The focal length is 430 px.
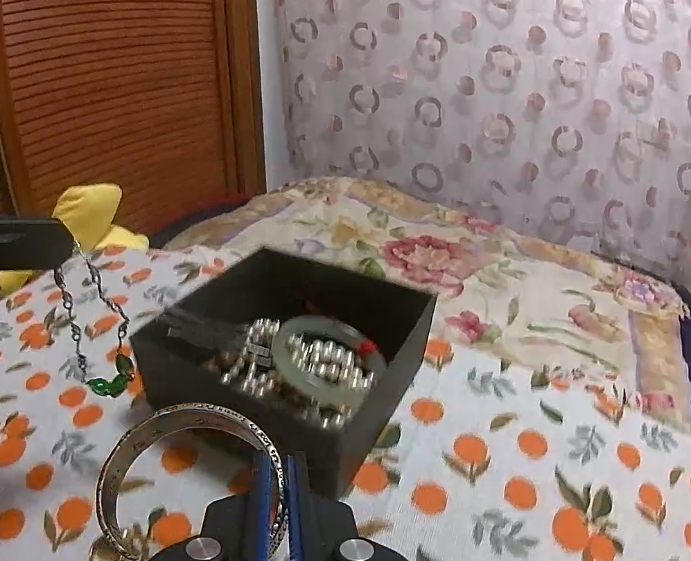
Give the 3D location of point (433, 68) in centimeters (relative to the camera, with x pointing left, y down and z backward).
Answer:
(-43.3, -99.3, -179.0)

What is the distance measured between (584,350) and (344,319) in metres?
0.714

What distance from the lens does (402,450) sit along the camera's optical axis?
0.219 meters

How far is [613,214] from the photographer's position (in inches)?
66.27

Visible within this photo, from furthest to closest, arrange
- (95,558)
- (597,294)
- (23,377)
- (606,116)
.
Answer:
(606,116) > (597,294) > (23,377) > (95,558)

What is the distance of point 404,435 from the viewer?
0.228m

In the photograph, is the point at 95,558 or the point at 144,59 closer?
the point at 95,558

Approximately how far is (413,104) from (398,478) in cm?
197.7

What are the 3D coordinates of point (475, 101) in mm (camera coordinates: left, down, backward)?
(-612, -834, -1782)

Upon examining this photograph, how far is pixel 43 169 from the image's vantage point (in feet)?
2.341

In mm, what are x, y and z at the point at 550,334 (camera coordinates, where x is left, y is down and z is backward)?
(-437, 95, -826)

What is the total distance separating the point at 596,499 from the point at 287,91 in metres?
2.293

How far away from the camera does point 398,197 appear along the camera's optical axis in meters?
1.400

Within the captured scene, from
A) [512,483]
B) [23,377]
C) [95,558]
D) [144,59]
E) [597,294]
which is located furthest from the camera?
[597,294]

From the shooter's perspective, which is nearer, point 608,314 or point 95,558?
point 95,558

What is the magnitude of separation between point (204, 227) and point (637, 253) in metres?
1.856

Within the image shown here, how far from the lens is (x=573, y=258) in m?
1.161

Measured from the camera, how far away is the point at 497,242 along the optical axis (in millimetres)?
1194

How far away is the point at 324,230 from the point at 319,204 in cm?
13.7

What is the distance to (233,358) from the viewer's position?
259 mm

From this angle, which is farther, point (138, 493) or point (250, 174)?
point (250, 174)

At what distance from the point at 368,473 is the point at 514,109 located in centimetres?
191.4

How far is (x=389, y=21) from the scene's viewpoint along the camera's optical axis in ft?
5.767
